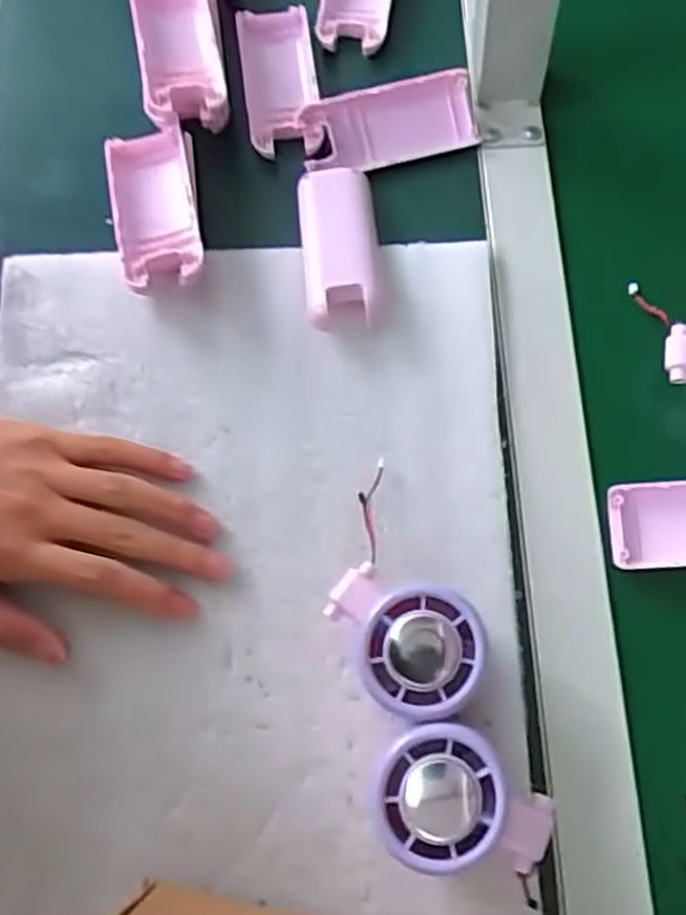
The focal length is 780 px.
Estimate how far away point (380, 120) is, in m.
0.447
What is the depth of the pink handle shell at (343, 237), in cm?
43.4
